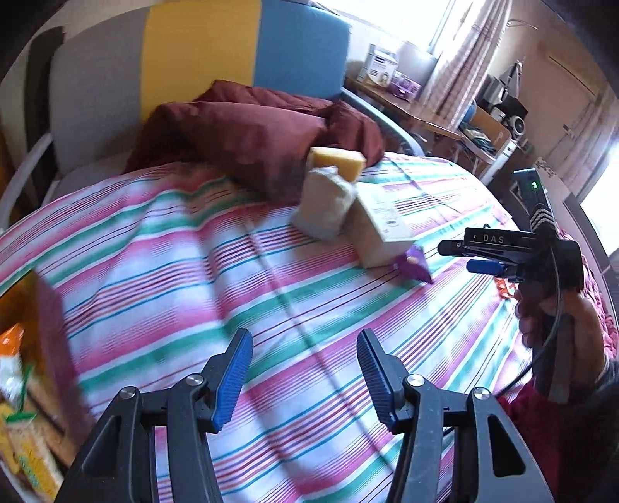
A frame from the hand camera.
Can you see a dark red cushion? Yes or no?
Yes.

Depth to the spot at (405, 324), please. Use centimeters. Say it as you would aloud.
Twenty-four centimetres.

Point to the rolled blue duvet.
Not in the image.

